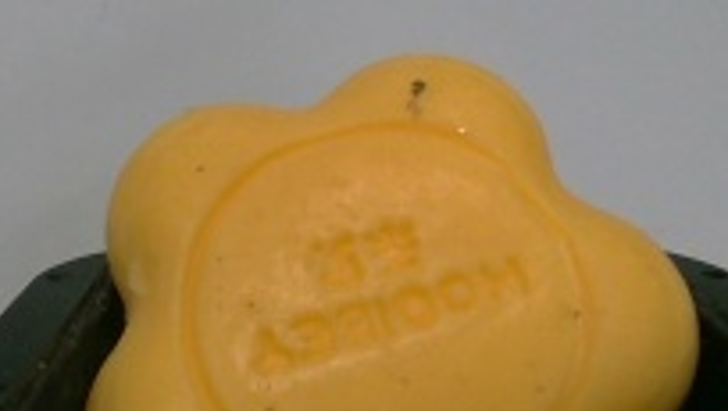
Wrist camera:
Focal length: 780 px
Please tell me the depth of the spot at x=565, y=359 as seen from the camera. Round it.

I'd say 7 cm.

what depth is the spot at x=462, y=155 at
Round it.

Its depth is about 7 cm.

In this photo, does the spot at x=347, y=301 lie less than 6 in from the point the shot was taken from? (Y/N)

Y

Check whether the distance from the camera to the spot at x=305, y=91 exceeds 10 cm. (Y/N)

Y

